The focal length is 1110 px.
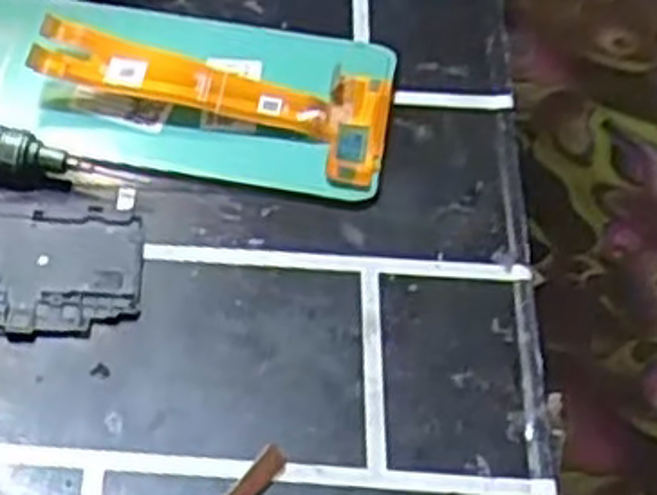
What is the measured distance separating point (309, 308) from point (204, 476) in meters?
0.06

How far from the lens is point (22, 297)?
0.32 metres

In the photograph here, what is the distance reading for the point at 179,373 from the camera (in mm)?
309

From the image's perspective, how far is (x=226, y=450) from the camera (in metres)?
0.30

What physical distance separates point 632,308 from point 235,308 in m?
1.09

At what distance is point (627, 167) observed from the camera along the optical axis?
1490 millimetres

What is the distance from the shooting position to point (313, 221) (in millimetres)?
348

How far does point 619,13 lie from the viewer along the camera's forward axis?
5.258 feet

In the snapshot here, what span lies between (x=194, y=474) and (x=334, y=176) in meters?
0.11

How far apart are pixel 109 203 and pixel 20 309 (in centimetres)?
4.8

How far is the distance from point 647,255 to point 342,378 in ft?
3.80

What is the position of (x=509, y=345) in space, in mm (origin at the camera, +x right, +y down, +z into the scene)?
(51, 28, 329)

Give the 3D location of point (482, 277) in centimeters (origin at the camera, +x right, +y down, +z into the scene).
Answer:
(4.5, 0.9, 34.5)

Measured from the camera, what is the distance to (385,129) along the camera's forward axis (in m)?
0.37

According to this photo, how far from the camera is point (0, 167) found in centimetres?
33.8

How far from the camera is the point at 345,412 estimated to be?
0.31 metres

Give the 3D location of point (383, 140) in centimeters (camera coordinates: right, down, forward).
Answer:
(1.7, -3.4, 36.6)
